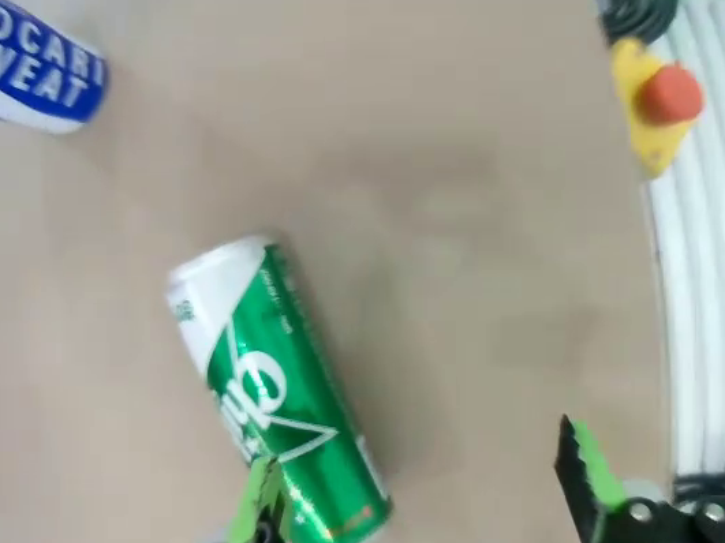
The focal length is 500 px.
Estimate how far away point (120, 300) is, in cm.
23.1
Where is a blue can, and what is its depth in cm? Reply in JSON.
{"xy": [29, 77], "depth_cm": 15.5}
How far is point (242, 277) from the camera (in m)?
0.179
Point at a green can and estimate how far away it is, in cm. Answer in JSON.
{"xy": [280, 397], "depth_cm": 18.2}
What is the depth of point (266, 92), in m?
0.214
